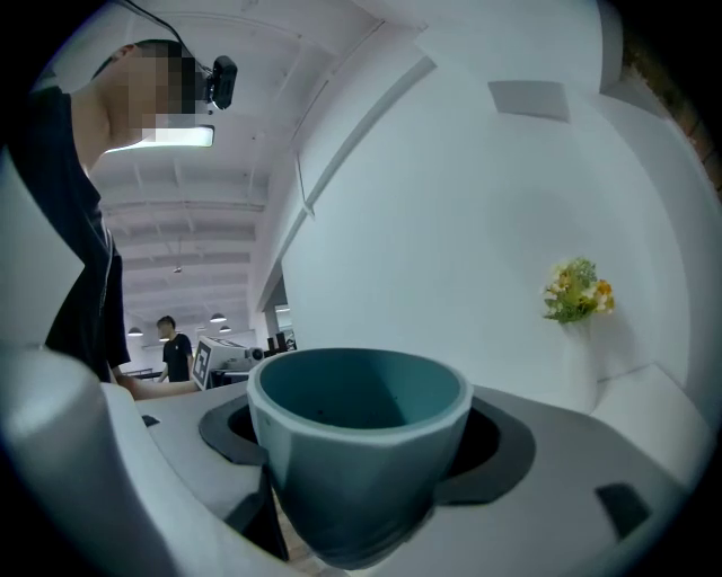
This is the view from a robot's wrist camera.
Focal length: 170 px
### What depth does the camera see the spot at pixel (271, 242) at?
(A) 3301 millimeters
(B) 2119 millimeters
(C) 8007 millimeters
(D) 5141 millimeters
B

### Looking at this photo, what's the depth of the spot at pixel (382, 156)?
(A) 693 millimeters
(B) 1289 millimeters
(C) 373 millimeters
A

### What's the camera depth reading for the spot at pixel (392, 263)?
(A) 1314 millimeters
(B) 727 millimeters
(C) 2376 millimeters
B

### So how far away from us is the spot at pixel (272, 303) in this picture?
(A) 4047 millimeters
(B) 11994 millimeters
(C) 6967 millimeters
(D) 2351 millimeters
A

### Estimate how far from the lens the spot at pixel (240, 201) is.
(A) 2098 millimeters
(B) 1140 millimeters
(C) 3861 millimeters
A

### For the spot at pixel (489, 192) and the spot at pixel (421, 260), whose distance to the camera is larger?
(A) the spot at pixel (421, 260)
(B) the spot at pixel (489, 192)
A

